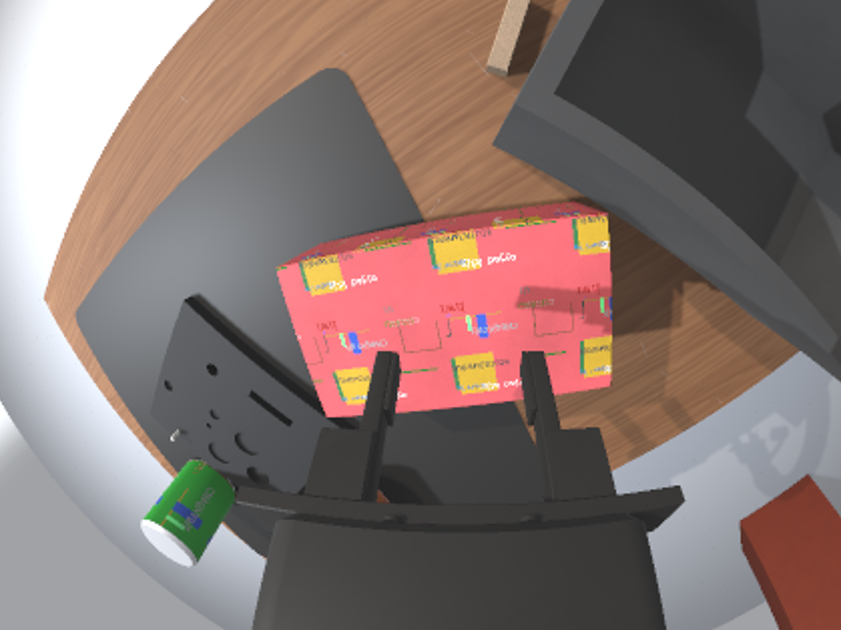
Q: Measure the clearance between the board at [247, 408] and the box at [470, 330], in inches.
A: 2.0 inches
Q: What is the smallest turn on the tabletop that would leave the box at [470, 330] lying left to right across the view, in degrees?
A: 12°
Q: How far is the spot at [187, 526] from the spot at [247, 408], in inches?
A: 6.1 inches
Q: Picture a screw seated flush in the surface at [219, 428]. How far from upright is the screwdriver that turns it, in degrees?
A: 1°
